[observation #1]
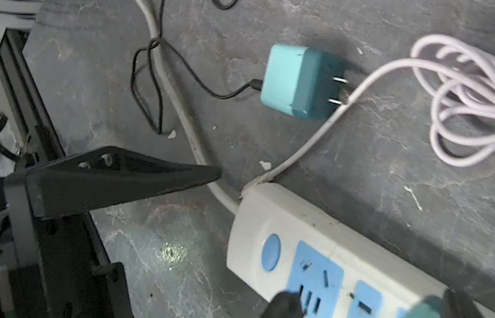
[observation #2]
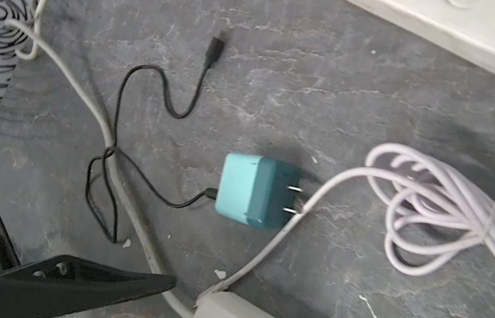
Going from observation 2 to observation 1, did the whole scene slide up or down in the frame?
Up.
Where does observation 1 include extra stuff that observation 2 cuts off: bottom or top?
Bottom.
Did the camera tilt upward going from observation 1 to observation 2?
Yes.
